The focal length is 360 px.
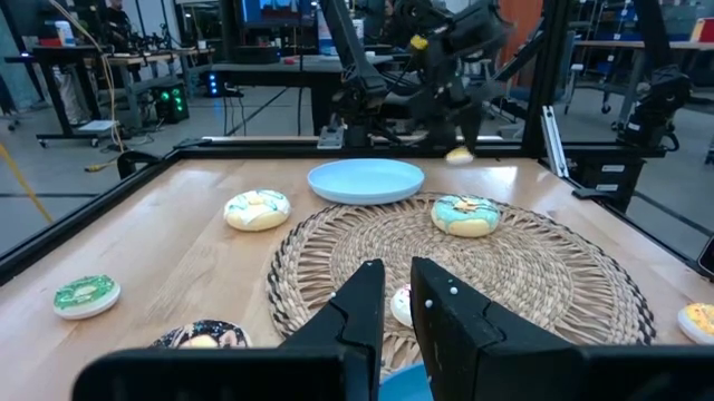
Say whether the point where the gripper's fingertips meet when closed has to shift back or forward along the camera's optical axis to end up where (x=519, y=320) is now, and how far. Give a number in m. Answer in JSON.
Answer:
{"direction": "back", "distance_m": 0.044}

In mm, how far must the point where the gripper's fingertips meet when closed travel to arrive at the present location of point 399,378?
150

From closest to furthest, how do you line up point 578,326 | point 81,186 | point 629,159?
1. point 578,326
2. point 629,159
3. point 81,186

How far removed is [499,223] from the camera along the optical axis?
46.9 centimetres

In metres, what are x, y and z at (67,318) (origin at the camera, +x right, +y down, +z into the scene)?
(-0.255, 0.099, 0.312)

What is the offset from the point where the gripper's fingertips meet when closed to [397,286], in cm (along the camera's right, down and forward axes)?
(2.7, 6.0, 23.8)

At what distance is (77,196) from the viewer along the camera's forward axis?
104.85 inches

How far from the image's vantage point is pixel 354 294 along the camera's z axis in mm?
78

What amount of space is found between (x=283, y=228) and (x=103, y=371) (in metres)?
0.44

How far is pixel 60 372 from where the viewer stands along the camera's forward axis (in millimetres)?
267

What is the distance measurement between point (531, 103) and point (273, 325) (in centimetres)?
65.2

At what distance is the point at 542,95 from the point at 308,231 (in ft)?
1.77

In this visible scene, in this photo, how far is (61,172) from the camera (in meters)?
3.16

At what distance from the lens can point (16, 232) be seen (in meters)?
2.22

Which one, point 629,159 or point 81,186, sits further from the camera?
point 81,186

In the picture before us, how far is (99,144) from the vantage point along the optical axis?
380.7 cm

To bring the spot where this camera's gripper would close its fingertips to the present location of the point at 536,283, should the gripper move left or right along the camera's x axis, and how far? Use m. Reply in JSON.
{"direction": "right", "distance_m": 0.162}

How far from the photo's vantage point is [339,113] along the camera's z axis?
0.73m

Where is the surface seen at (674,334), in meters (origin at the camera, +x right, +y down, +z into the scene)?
(0.260, 0.108, 0.295)

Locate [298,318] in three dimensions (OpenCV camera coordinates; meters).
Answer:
(-0.053, 0.098, 0.311)

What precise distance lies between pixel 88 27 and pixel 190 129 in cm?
131.9

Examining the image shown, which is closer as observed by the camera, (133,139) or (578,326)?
(578,326)

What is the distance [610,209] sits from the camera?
1.687ft

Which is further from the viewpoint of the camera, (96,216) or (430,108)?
(430,108)

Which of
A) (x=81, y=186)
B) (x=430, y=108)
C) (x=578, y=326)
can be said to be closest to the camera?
(x=578, y=326)

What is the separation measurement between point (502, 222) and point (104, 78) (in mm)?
4664

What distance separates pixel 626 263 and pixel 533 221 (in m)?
0.11
